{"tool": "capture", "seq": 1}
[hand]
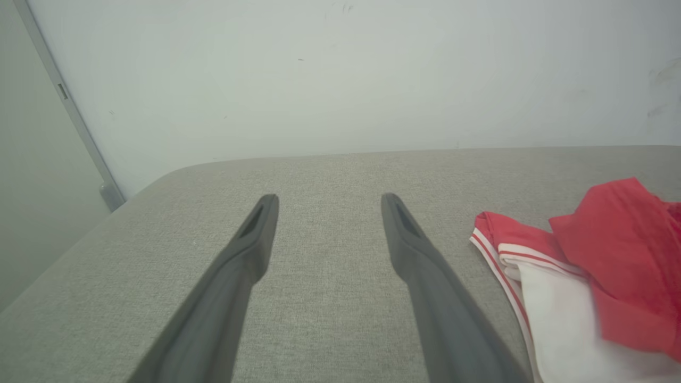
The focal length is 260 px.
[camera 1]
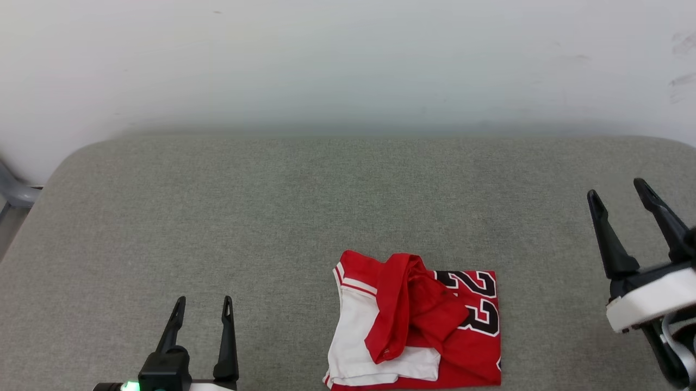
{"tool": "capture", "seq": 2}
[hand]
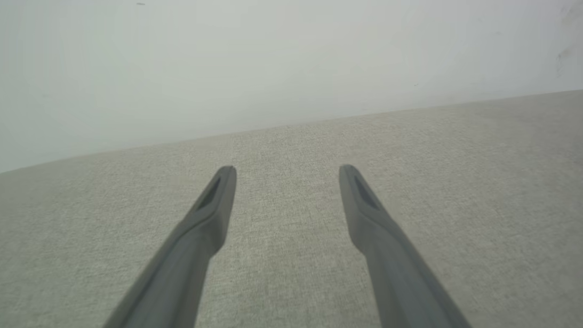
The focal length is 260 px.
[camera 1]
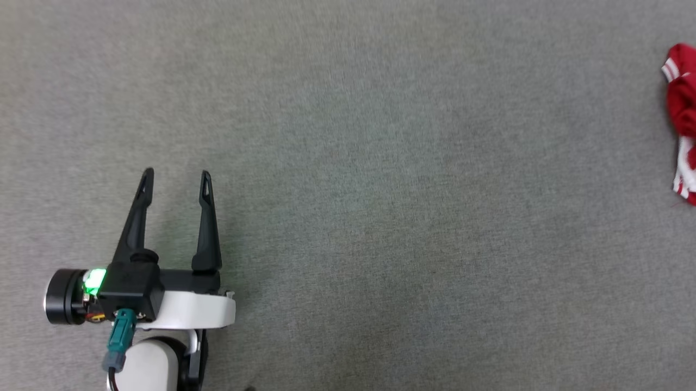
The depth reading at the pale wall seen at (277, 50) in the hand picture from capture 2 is 45.2 cm.
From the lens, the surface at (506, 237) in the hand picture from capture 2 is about 17.1 cm away.
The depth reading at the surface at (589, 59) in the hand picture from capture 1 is 55.0 cm.
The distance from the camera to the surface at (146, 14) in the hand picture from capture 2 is 39.7 cm.
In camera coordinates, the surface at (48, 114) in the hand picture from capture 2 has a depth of 45.7 cm.
